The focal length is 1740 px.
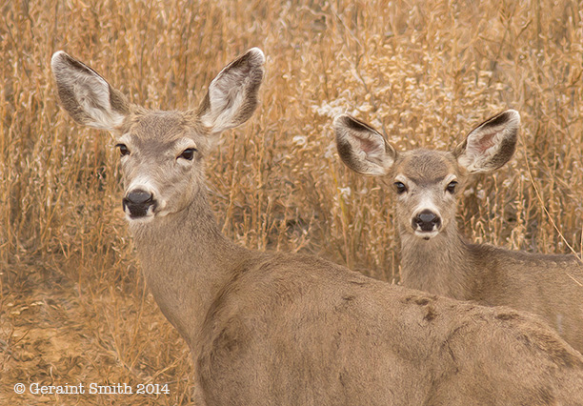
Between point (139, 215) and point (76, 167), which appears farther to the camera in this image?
point (76, 167)

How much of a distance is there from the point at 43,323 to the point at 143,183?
4.17 metres

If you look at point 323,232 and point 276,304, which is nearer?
point 276,304

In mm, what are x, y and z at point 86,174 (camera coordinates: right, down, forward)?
(-1706, -234, 14469)

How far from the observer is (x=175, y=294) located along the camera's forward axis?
9148 millimetres

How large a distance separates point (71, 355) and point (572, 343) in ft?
11.5

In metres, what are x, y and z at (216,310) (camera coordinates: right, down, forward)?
(-0.37, 0.53, 8.69)

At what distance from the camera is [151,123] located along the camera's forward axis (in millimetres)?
9703

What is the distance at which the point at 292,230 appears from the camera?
49.3ft

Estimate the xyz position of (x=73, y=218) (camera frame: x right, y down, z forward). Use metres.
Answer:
(-1.76, 0.13, 14.10)

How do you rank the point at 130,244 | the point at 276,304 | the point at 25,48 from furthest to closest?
the point at 25,48, the point at 130,244, the point at 276,304

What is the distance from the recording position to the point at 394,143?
14.0 m

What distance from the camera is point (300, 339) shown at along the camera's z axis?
7887mm

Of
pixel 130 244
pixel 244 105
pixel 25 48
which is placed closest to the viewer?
pixel 244 105

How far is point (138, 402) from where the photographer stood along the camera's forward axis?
444 inches

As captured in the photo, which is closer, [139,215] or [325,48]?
[139,215]

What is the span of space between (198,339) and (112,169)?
575 centimetres

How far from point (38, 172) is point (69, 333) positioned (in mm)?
1678

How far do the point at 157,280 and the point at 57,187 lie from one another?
5.32m

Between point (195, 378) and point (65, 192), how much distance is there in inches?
247

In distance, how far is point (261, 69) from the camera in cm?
1024

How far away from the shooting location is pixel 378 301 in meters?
7.92

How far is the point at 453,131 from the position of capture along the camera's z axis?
550 inches
